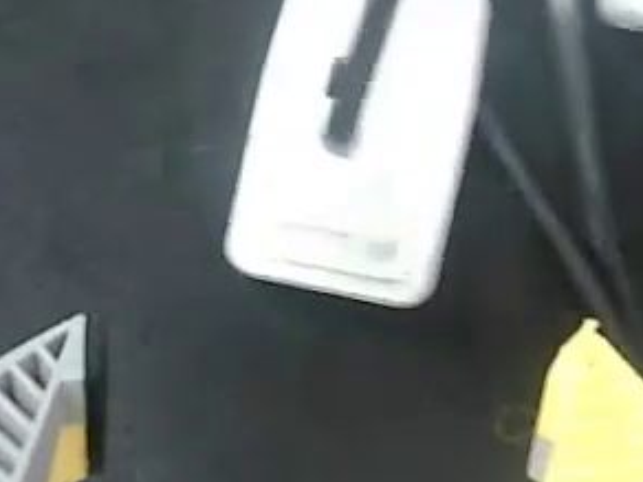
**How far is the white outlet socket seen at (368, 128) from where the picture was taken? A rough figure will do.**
15 centimeters from the camera.

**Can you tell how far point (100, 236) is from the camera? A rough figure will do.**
Close to 16 centimeters.

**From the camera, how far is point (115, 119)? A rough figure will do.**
About 16 centimeters from the camera.

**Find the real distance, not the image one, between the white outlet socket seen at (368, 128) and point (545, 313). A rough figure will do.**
approx 4 centimeters

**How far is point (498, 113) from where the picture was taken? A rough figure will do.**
The depth is 17 centimeters.

